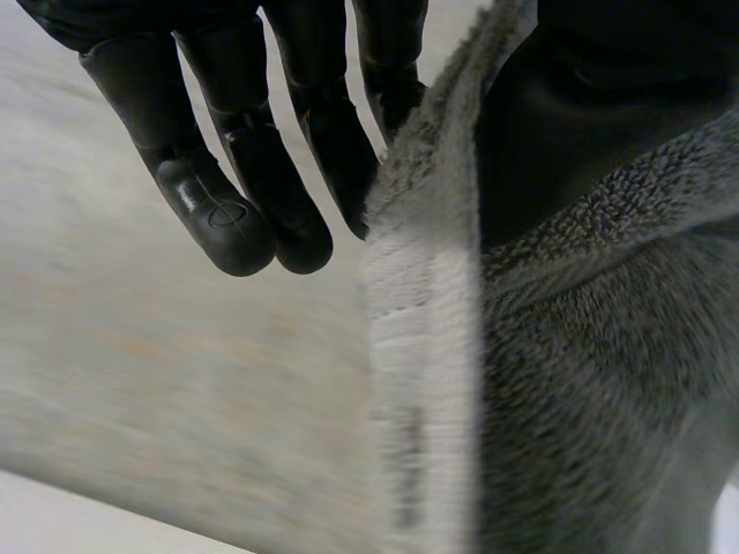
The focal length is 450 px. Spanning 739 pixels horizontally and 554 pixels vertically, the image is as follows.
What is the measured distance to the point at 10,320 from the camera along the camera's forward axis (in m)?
0.668

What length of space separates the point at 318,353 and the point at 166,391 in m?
0.228

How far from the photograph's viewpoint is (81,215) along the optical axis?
686 millimetres

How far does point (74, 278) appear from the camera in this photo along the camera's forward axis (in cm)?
67.6

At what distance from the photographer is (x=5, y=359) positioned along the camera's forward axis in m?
0.662

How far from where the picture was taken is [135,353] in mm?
666

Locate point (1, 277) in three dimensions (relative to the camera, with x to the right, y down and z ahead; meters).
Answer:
(-0.553, -0.005, 0.673)

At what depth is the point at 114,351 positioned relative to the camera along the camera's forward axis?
26.21 inches

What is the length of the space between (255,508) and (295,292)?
0.315m

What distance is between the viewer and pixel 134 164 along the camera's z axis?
69.4 centimetres

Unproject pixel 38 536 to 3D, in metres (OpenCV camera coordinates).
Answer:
(-0.467, 0.360, 0.633)

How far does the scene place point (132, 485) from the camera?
647mm

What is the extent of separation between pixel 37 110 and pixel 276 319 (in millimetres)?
498

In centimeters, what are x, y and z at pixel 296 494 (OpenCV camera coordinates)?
(-10.7, 30.7, 64.7)

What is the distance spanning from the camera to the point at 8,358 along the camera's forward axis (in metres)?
0.662

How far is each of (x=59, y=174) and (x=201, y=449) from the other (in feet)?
1.548

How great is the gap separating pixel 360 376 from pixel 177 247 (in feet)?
1.110

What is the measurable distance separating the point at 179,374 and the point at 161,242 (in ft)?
0.656
